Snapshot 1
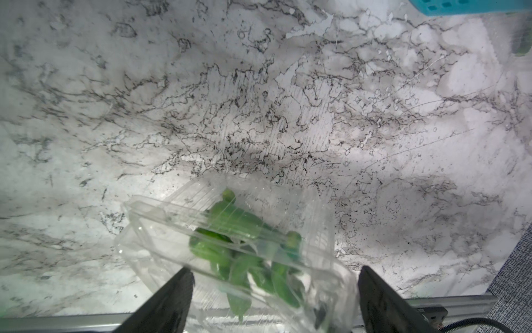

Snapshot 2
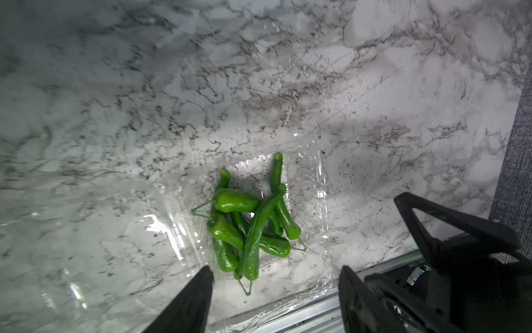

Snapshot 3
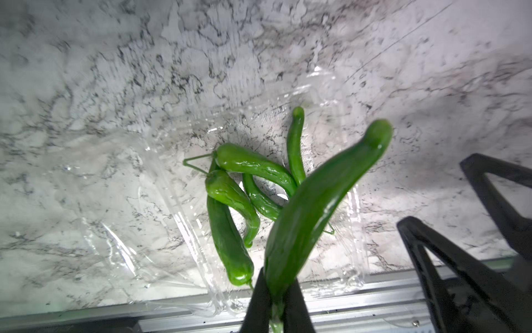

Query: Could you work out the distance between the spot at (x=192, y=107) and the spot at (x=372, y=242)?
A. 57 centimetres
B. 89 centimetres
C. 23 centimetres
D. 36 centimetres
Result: C
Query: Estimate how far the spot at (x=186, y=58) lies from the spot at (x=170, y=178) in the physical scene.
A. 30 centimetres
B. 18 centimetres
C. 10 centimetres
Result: C
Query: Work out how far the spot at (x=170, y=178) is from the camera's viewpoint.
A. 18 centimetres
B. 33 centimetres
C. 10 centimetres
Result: A
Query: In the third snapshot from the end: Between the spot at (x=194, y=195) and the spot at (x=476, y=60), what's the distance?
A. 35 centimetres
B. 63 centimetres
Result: A
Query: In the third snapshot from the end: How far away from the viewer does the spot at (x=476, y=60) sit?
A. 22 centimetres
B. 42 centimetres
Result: A
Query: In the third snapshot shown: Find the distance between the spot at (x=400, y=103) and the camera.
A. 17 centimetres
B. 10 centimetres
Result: A
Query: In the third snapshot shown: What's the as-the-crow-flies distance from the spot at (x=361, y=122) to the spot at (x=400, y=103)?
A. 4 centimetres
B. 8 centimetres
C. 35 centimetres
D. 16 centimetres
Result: A
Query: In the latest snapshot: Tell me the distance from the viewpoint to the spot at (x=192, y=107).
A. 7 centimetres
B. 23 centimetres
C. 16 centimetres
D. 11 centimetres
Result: C
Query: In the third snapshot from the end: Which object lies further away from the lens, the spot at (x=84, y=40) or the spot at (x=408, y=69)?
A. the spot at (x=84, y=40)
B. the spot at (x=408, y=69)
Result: B
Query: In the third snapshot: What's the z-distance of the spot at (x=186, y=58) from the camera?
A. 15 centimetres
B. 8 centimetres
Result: A
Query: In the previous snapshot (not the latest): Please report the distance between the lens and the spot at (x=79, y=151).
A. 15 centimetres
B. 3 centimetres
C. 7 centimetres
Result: A
